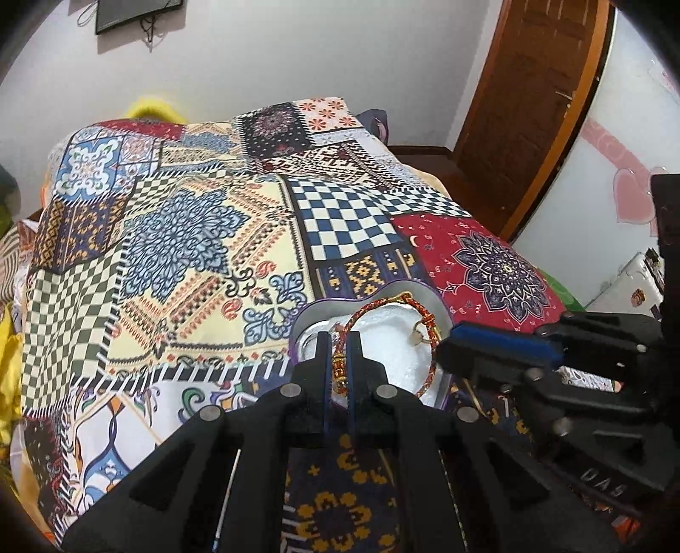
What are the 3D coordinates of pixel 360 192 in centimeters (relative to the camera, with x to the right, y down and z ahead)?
(2.2, -9.3, 28.9)

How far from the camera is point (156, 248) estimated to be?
7.50 inches

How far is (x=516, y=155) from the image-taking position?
127.7 centimetres

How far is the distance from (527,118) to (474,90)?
540 millimetres

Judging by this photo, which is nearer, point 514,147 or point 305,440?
point 305,440

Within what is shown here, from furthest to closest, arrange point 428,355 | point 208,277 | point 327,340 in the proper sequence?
point 208,277
point 428,355
point 327,340

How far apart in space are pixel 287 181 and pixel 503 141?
1.765 metres

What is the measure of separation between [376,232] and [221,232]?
0.140 metres

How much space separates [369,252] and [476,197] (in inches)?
69.07

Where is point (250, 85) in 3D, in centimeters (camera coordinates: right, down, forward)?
(-43.2, -89.5, 95.0)

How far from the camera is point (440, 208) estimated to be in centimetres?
33.1

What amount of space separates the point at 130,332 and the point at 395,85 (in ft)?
5.678

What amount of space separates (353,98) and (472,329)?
1548 millimetres

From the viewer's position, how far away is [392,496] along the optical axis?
10.8 centimetres

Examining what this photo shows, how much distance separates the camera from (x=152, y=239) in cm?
19.5

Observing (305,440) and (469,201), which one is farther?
(469,201)

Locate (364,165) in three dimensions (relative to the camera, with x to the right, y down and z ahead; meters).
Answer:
(0.044, -0.203, 0.457)

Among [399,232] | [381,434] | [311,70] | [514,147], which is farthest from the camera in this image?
[514,147]

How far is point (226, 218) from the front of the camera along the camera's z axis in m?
0.215

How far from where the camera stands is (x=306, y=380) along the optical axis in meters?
0.088

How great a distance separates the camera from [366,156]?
1.571 ft

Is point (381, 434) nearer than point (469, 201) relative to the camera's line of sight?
Yes

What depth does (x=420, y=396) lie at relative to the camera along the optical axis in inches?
5.24
